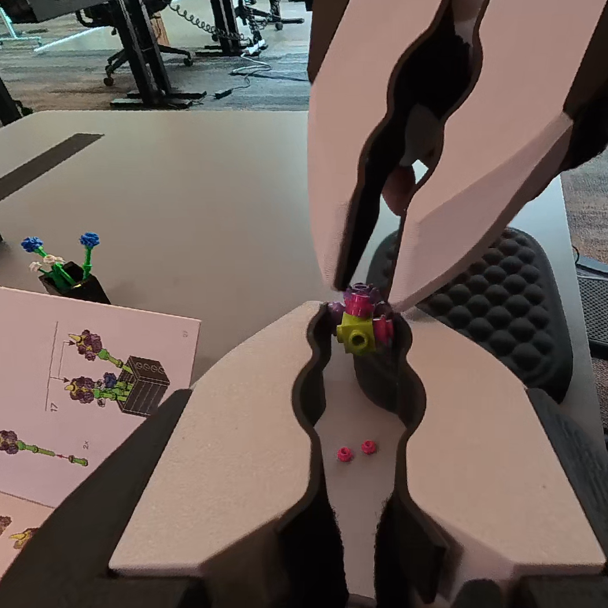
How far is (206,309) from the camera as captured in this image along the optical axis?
1.140 feet

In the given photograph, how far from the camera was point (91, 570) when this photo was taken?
6.3cm

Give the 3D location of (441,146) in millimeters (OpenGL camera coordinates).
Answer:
(33, 36, -107)

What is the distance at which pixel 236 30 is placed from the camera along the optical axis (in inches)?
159.79

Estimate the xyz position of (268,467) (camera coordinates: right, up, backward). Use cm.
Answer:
(-0.5, -2.8, -7.7)

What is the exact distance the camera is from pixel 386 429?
0.24 meters

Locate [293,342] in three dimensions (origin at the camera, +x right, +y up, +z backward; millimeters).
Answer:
(-1, -10, -110)

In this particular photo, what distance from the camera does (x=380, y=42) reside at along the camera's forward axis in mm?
124

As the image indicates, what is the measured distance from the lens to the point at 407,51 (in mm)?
120

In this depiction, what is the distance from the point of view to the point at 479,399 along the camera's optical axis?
0.283 ft

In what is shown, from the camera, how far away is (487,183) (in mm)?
100

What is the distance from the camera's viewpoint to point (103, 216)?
48.9 cm
